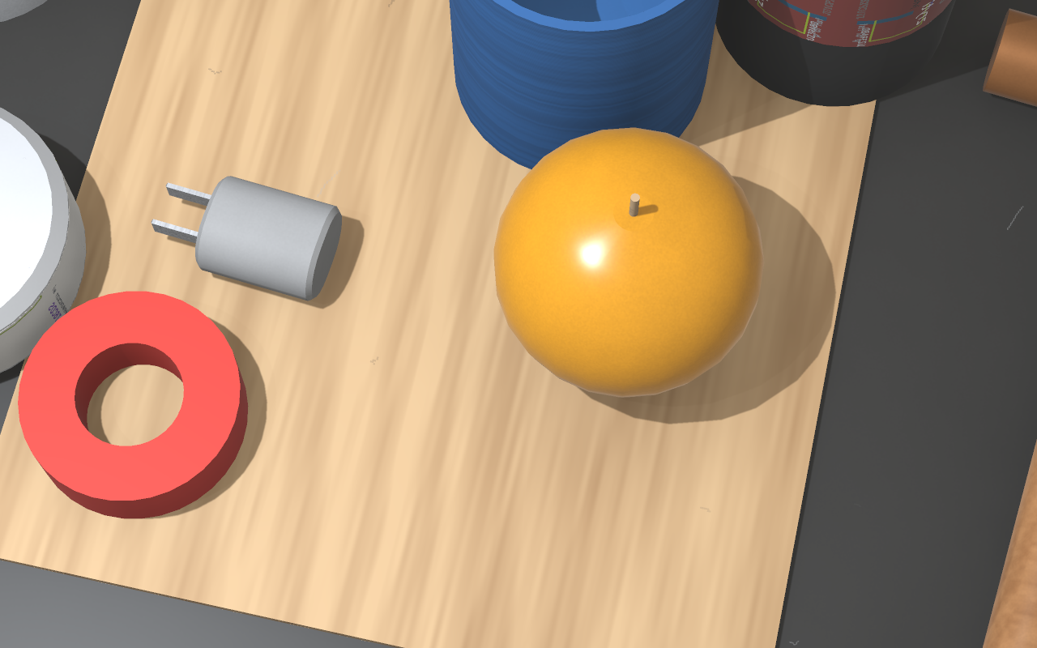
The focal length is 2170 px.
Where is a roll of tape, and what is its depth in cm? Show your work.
Location: (112, 348)
Edge pixels: (80, 304), (187, 505)
Span in pixels = sqrt((187 - 80)**2 + (505 - 304)**2) = 228 px
True span ~ 6.8 cm
Distance = focal length * true span / span in pixels = 2170 * 6.8 / 228 = 64.7 cm
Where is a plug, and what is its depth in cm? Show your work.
Location: (262, 236)
Edge pixels: (231, 277), (258, 184)
Span in pixels = sqrt((258 - 231)**2 + (277 - 184)**2) = 97 px
True span ~ 2.9 cm
Distance = focal length * true span / span in pixels = 2170 * 2.9 / 97 = 64.9 cm
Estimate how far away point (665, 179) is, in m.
0.60
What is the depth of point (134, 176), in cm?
68.1
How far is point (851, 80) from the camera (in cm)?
67.2
